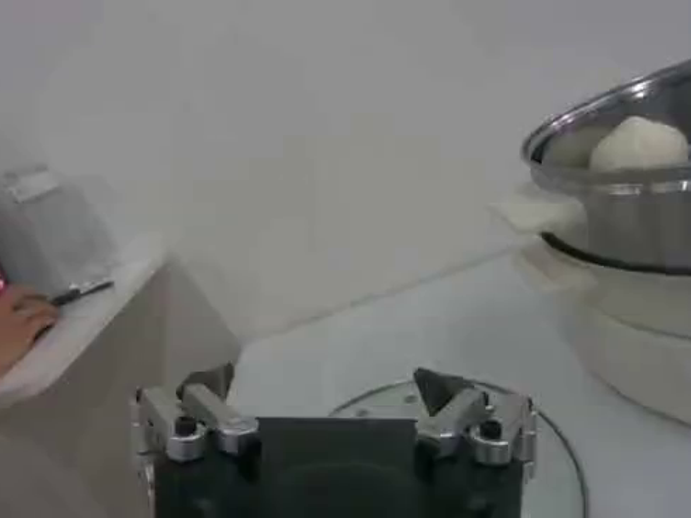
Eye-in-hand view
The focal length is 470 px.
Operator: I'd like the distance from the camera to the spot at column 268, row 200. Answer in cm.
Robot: 71.6
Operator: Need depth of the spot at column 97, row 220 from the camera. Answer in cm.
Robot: 72.5
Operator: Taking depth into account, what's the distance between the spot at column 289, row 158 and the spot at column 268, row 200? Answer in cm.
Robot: 7.4
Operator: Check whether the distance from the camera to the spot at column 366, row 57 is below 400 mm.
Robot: Nope.
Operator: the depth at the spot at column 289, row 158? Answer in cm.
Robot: 69.2
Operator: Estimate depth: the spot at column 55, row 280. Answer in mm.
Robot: 761
